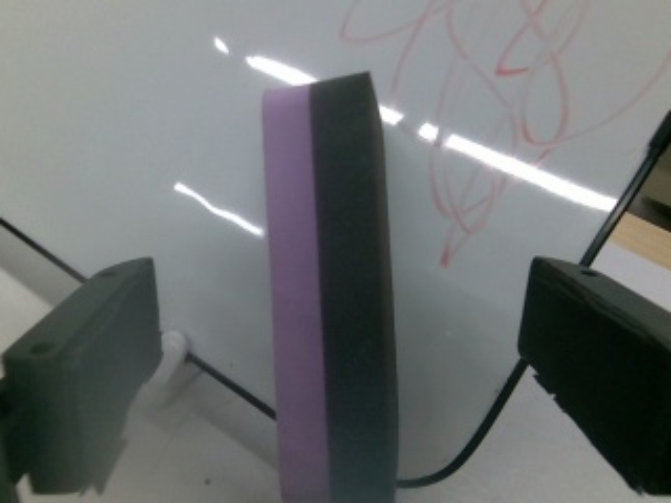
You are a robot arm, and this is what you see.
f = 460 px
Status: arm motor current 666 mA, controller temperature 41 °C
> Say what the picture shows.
A two-tone foam block that looks like an eraser sits between two open dark gripper fingers, over a whiteboard with red scribbles.
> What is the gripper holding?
Nothing
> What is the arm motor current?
666 mA
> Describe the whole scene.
A whiteboard with a dark edge fills most of the view, with red scribbles at the upper right and bright light reflections across it. A long purple and black block, which looks like an eraser, lies in the middle. Two dark gripper fingers are open on either side of it.
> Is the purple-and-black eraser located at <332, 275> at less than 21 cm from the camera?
yes
